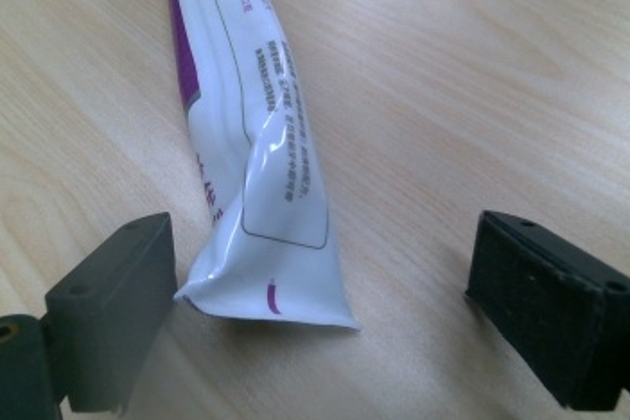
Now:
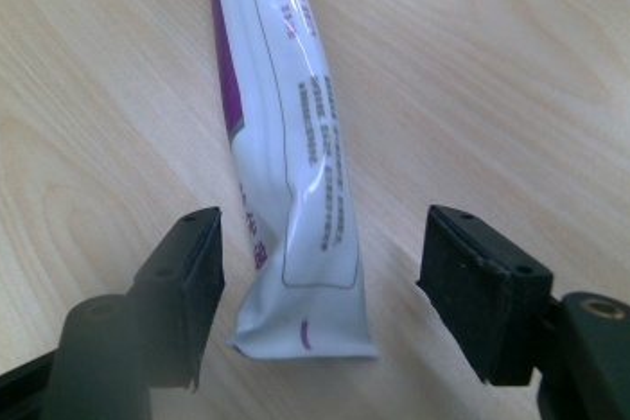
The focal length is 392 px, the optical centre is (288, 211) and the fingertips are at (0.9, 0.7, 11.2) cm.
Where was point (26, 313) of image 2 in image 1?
out of view
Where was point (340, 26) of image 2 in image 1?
[296, 21]
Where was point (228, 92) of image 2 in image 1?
[184, 68]
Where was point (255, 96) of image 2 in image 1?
[212, 67]
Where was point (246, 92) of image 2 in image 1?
[202, 65]
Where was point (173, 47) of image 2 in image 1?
[129, 43]
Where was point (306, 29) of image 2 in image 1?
[261, 4]
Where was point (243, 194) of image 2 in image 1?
[200, 164]
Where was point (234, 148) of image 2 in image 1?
[189, 119]
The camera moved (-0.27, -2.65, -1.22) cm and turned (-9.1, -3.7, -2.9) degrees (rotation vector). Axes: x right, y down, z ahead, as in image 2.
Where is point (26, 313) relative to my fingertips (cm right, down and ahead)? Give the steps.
Same point in image 1: out of view, so can't triangulate
Depth ≈ 12.1 cm
Right of the camera = (x − centre x) × depth ÷ focal length = (26 − 288) × 12.1 ÷ 392 = -8.1 cm
Down from the camera = (y − centre y) × depth ÷ focal length = (313 − 211) × 12.1 ÷ 392 = 3.1 cm
Offset = (right, down, depth) − fingertips = (-8.1, 3.1, 12.1) − (0.9, 0.7, 11.2) = (-9.0, 2.4, 0.9) cm
Would the fingertips close on that exact spot? no
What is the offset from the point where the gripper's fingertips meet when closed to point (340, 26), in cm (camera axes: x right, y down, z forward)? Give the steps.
Same point in image 1: (296, 21)
Lens distortion: small
With the camera's turn undone = (296, 21) rotated by (9.1, 3.7, 2.9) degrees = (336, -63)
Shift in y = -63 − 26 = -89 px
Pixels from centre = -63 − 211 = -274 px
Depth = (focal length × move down − pixels from centre × move ahead) ÷ shift = (392 × (-2.65) − (-274) × (-1.22)) ÷ (-89) = (-1038.8 − 334.28) ÷ (-89) = -1373.08 ÷ (-89) = 15.4 cm
Right of the camera = (x − centre x) × depth ÷ focal length = (340 − 288) × 15.4 ÷ 392 = 2.0 cm
Down from the camera = (y − centre y) × depth ÷ focal length = (26 − 211) × 15.4 ÷ 392 = -7.3 cm
Offset = (right, down, depth) − fingertips = (2.0, -7.3, 15.4) − (0.9, 0.7, 11.2) = (1.1, -8.0, 4.2) cm
Would the fingertips close on that exact spot? no
